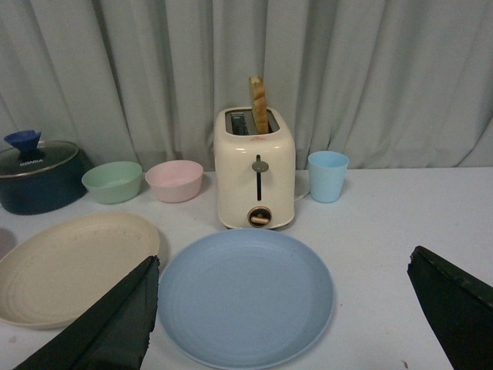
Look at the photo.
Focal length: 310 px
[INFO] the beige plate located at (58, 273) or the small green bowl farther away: the small green bowl
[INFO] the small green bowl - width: 10.6 cm
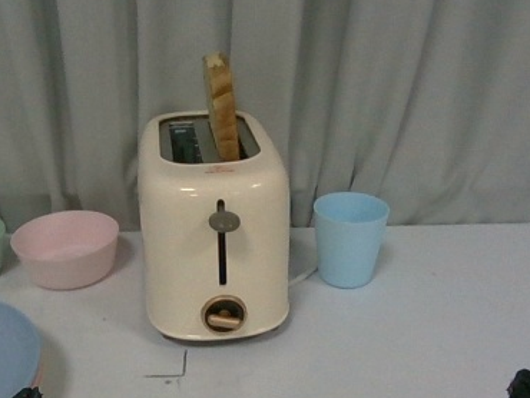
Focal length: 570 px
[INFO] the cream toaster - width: 12.5 cm
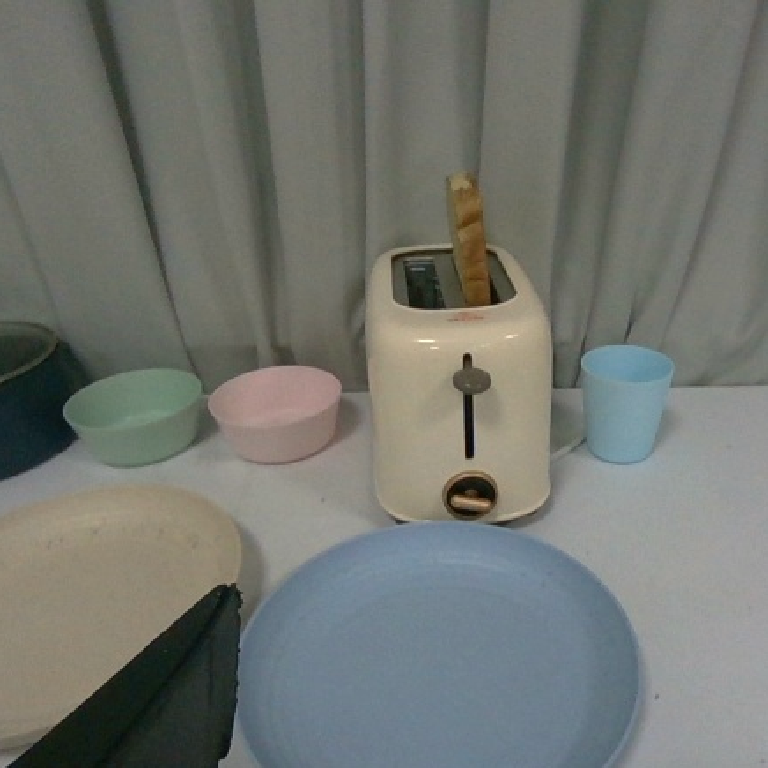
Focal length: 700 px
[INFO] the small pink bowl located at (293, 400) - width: 11.1 cm
